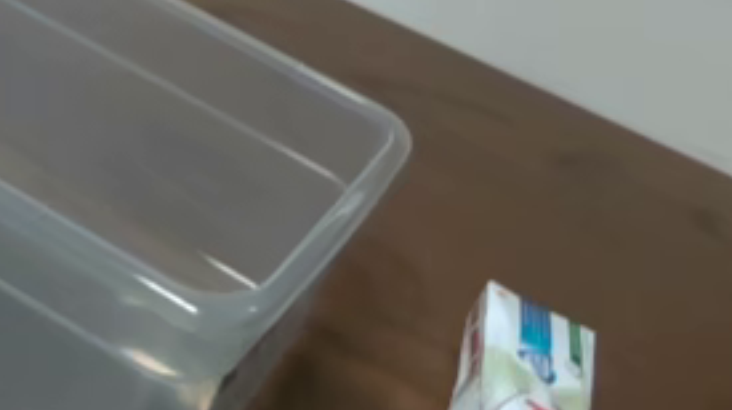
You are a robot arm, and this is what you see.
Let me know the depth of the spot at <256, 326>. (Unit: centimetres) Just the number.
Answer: 21.7
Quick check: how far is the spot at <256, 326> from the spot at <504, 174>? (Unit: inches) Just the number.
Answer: 12.2
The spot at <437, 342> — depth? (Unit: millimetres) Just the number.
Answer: 372
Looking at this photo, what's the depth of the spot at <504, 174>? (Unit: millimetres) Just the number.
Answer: 503
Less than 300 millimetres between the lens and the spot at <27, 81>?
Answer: no
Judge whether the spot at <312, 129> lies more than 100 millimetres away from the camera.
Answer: yes
